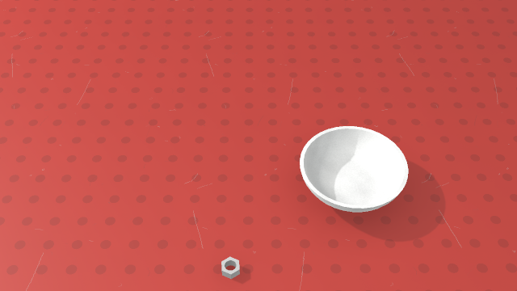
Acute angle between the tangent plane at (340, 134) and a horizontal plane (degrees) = 69 deg
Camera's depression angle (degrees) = 48 deg
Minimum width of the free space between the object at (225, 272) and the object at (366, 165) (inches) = 3 inches
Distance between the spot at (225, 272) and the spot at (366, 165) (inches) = 6 inches
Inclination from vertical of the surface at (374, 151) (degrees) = 40 deg
